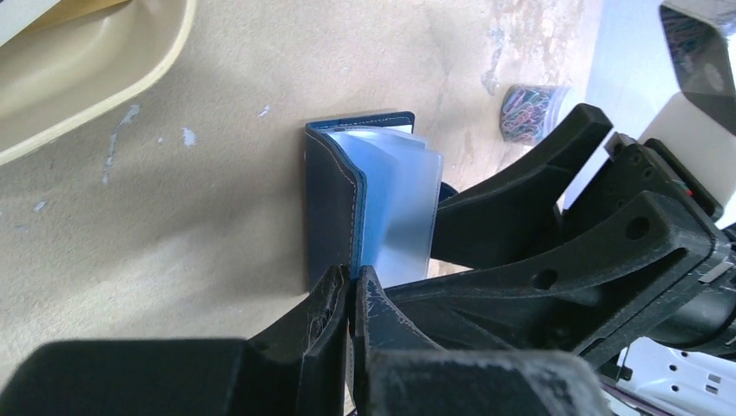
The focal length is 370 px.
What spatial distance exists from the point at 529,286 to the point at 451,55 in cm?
20.3

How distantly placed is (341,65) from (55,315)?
0.17 meters

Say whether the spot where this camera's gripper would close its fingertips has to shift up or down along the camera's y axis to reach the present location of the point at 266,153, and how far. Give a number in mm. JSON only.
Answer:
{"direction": "up", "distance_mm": 53}

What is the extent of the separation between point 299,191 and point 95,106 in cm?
11.6

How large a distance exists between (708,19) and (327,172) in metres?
0.14

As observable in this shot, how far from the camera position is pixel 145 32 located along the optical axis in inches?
5.08

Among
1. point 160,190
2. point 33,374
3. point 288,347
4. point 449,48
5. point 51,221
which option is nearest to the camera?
point 33,374

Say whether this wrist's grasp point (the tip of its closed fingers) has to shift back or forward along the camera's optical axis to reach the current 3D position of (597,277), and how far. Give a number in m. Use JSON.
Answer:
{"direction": "back", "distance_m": 0.031}

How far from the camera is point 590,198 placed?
0.532ft

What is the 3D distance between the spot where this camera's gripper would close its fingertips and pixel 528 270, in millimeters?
65

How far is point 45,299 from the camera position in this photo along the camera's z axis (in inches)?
5.00

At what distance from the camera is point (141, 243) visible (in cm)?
14.6

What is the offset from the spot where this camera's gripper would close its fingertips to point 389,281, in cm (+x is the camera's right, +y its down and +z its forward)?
(1.6, 1.1, 4.4)

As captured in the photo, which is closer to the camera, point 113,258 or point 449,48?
point 113,258

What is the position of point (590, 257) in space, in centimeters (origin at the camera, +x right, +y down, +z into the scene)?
(7.1, 1.5, 12.2)

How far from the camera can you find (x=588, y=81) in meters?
0.58

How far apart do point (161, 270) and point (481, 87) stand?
282 mm

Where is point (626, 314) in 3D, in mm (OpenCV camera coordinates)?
(83, 34, 122)

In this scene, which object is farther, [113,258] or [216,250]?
[216,250]

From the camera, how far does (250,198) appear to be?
178 millimetres

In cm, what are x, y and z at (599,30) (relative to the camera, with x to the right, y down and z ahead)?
(34.1, -27.4, 55.7)

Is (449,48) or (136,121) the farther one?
(449,48)

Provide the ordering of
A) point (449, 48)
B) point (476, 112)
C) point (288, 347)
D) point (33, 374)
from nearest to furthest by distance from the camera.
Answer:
point (33, 374) → point (288, 347) → point (449, 48) → point (476, 112)

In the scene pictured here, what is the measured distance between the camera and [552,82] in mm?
456

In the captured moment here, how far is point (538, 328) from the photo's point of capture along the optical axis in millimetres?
149

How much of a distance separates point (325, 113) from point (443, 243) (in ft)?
0.31

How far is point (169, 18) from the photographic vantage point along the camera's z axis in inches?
4.48
